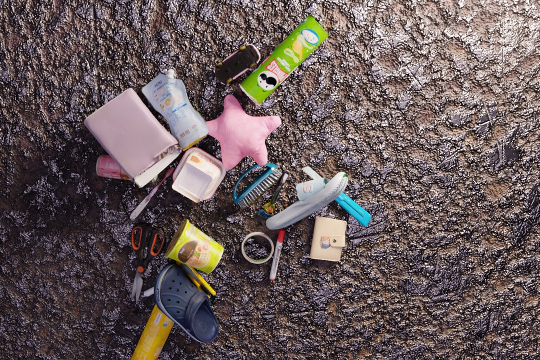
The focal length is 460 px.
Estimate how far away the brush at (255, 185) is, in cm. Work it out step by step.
Edge pixels: (233, 200), (276, 165)
True size across the line of sight ≈ 14.1 cm
Size in pixels = sqrt((276 - 233)^2 + (200 - 165)^2) = 55 px
Depth = focal length * true size / size in pixels = 460 * 14.1 / 55 = 117.9 cm
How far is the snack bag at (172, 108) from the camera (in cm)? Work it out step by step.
Edge pixels: (155, 77), (200, 141)
True size across the line of sight ≈ 19.1 cm
Size in pixels = sqrt((200 - 155)^2 + (141 - 77)^2) = 78 px
Depth = focal length * true size / size in pixels = 460 * 19.1 / 78 = 112.6 cm
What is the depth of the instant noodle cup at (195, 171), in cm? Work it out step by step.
Edge pixels: (209, 154), (184, 196)
True size across the line of sight ≈ 12.1 cm
Size in pixels = sqrt((209 - 184)^2 + (196 - 154)^2) = 49 px
Depth = focal length * true size / size in pixels = 460 * 12.1 / 49 = 113.6 cm
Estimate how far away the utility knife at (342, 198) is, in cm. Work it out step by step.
Edge pixels: (297, 186), (371, 216)
True size across the line of sight ≈ 20.6 cm
Size in pixels = sqrt((371 - 297)^2 + (216 - 186)^2) = 80 px
Depth = focal length * true size / size in pixels = 460 * 20.6 / 80 = 118.5 cm
